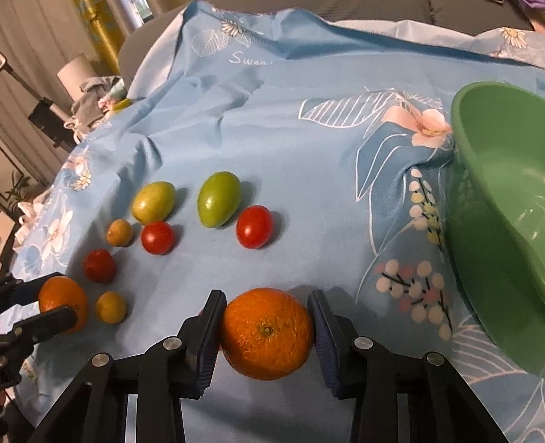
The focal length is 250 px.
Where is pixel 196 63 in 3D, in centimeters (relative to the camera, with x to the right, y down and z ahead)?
(-14.9, -31.6, 40.7)

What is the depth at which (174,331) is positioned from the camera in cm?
14.7

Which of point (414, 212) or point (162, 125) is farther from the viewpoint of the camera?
point (162, 125)

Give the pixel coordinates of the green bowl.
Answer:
(528, 214)

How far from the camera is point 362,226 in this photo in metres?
0.159

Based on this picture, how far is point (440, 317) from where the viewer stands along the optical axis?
0.274ft

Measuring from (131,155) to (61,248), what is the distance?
0.161 metres

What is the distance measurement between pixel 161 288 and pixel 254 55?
46.5 centimetres

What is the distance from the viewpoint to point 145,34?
45.1 centimetres

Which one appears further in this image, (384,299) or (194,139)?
(194,139)

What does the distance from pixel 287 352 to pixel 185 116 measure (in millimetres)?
300

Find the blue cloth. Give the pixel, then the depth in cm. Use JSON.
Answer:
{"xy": [301, 149], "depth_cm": 21.8}

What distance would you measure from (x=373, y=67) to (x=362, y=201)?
0.903ft

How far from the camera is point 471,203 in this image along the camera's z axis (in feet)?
0.252

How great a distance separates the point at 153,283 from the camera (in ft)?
0.577

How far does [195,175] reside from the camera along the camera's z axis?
0.243 meters

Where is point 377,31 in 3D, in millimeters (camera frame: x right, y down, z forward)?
(188, -342, 321)

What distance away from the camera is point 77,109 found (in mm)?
517

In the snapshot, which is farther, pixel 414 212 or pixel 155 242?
pixel 155 242
